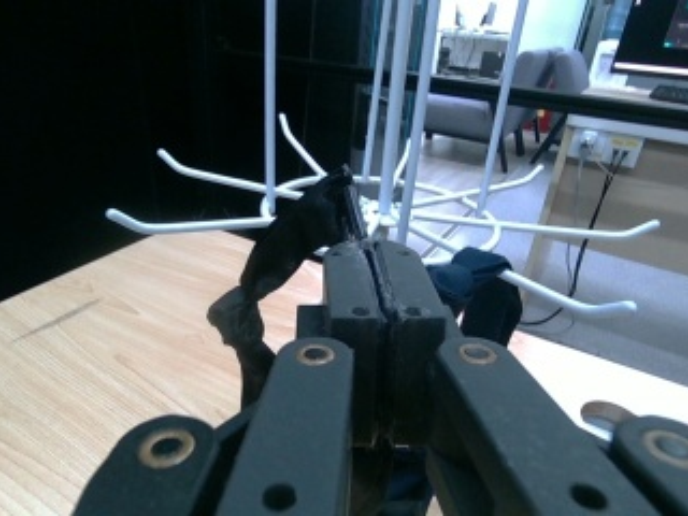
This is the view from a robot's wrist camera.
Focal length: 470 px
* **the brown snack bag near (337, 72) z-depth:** No brown snack bag visible.
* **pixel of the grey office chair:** (532, 67)
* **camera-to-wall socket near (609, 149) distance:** 127 cm.
